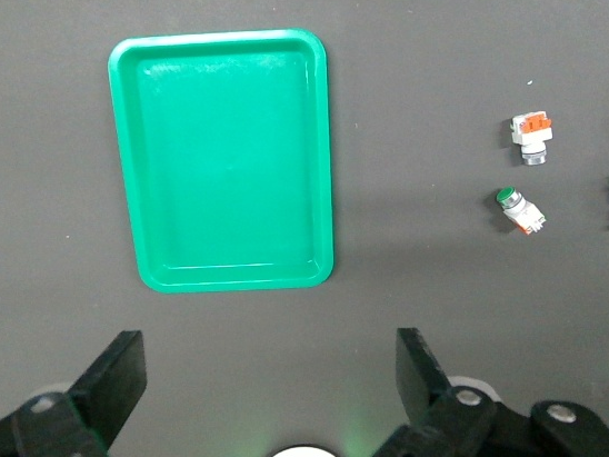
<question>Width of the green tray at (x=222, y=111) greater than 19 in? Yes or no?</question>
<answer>no</answer>
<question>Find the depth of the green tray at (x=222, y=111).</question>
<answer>21.8 in</answer>
